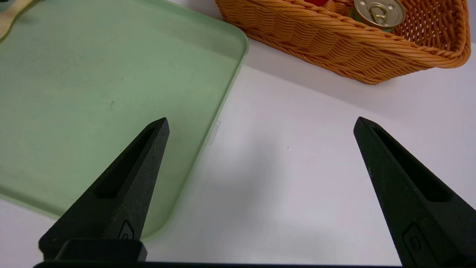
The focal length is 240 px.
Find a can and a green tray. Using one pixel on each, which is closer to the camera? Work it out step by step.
Can: pixel (380, 13), depth ≈ 30.1 cm
Green tray: pixel (114, 64), depth ≈ 27.1 cm
Compare the depths: 27.1 < 30.1
Closer to the camera: green tray
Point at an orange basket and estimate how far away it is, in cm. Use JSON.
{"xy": [372, 55], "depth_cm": 25.3}
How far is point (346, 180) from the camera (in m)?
0.253
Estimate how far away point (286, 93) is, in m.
0.290
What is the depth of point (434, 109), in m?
0.314
